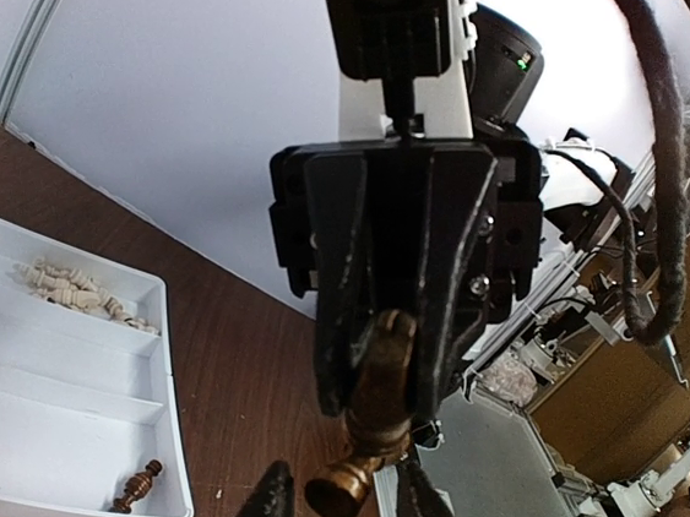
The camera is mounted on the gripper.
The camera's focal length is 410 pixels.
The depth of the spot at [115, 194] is 23.8 inches.
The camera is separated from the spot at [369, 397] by 3.0 inches.
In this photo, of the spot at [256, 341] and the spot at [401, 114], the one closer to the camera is the spot at [401, 114].
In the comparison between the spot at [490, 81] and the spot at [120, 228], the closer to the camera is the spot at [490, 81].
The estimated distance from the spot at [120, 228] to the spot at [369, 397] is 21.1 inches.
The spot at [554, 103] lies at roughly 22.7 inches from the camera.
